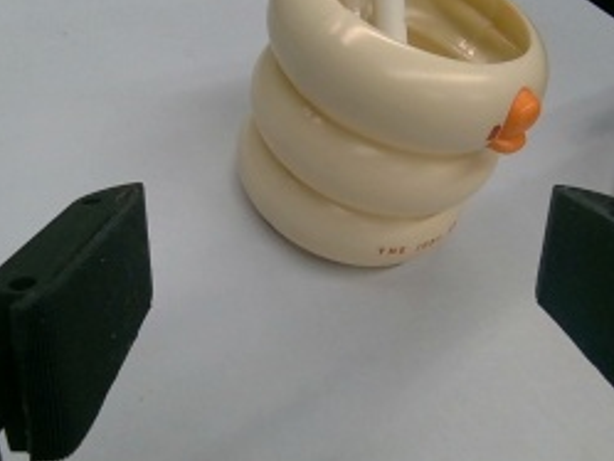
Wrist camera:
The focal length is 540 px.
I want the one farther from the camera, the spot at pixel (x=85, y=230) or the spot at pixel (x=257, y=97). Tell me briefly.
the spot at pixel (x=257, y=97)

I want the one farther from the camera, the spot at pixel (x=464, y=267) or the spot at pixel (x=378, y=223). Tell me briefly.
the spot at pixel (x=464, y=267)

What depth does the camera see the spot at pixel (x=366, y=272) at, in meters? Answer in a sentence.
That's 0.227 meters.

How far off is the spot at pixel (x=390, y=373) from whoever took this picture, in meters? Tell me briefly.
0.200 meters, roughly.

What's the camera depth reading for the spot at pixel (x=422, y=223), in meters? Answer in a sentence.
It's roughly 0.207 meters from the lens.

Q: distance between the spot at pixel (x=422, y=223) and the spot at pixel (x=85, y=230), in meters? Answer in a sentence.
It comes to 0.146 meters.

